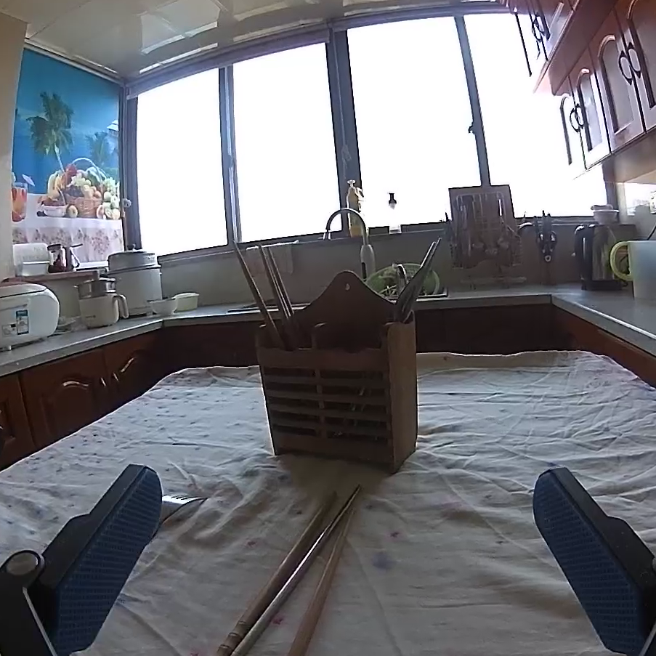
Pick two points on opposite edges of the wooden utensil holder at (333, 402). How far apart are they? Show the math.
Real size: about 15.6 cm
Edges: (265, 398), (416, 396)
Size in pixels = sqrt((416 - 265)^2 + (398 - 396)^2) = 151 px
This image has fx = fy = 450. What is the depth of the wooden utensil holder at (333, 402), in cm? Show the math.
Distance = focal length * real size / size in pixels = 450 * 15.6 / 151 = 46.5 cm
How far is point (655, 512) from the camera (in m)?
0.254
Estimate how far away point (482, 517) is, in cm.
30.6
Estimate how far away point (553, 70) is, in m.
1.445
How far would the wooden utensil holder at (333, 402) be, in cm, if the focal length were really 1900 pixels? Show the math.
Distance = focal length * real size / size in pixels = 1900 * 15.6 / 151 = 196.3 cm
